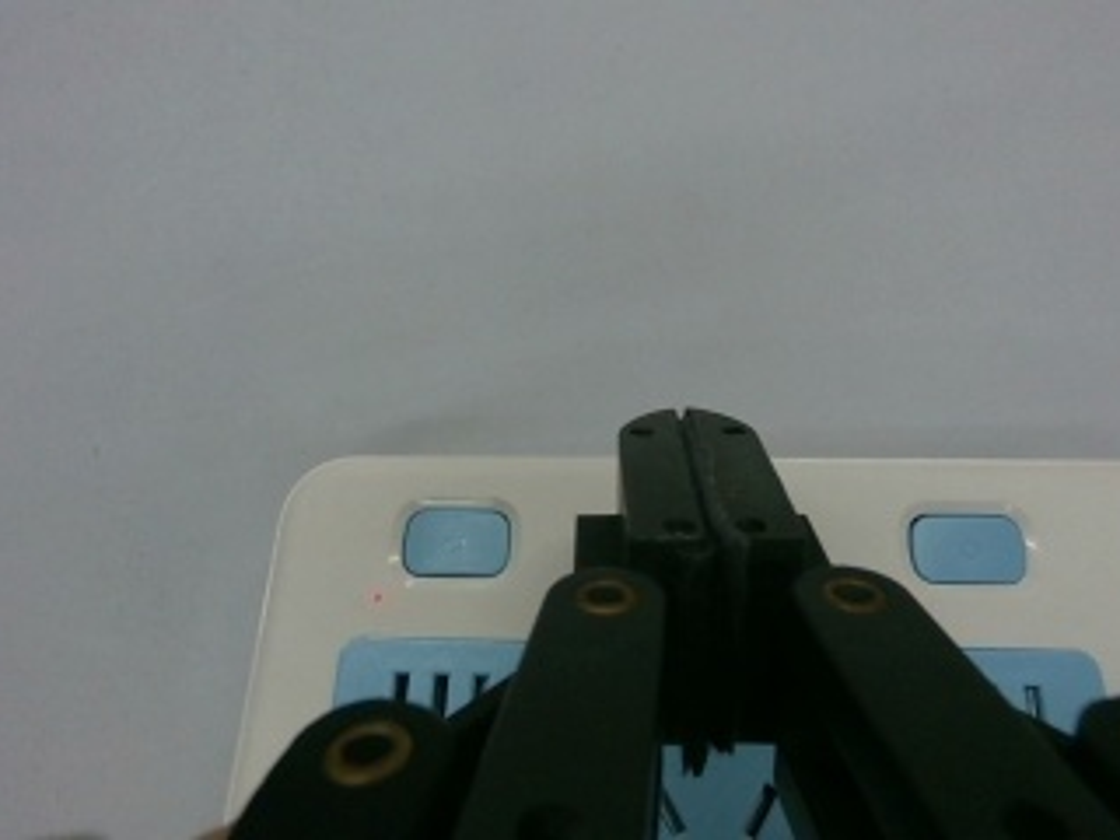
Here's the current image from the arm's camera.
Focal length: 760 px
Which way, right or left, should the small blue button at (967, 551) be shifted to be centred horizontally in the image?
Left.

Does the small blue button measure less than 3 cm in width? (Y/N)
Y.

